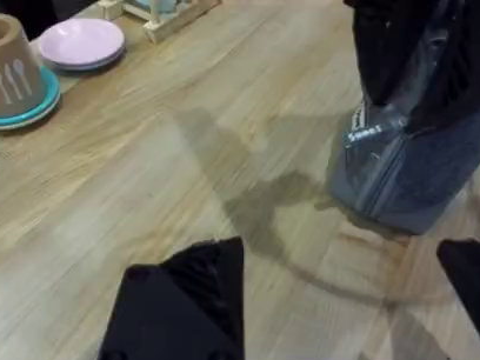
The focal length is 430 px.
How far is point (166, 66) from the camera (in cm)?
41.2
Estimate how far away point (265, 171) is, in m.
0.334
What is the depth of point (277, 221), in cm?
30.4
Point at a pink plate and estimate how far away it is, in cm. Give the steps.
Position in the image: (81, 40)
Endpoints: (39, 42), (122, 42)
Span in pixels = 122 - 39 = 83 px
Actual span ≈ 7.8 cm
Distance from the camera = focal length × actual span / span in pixels = 430 × 7.8 / 83 = 40.4 cm
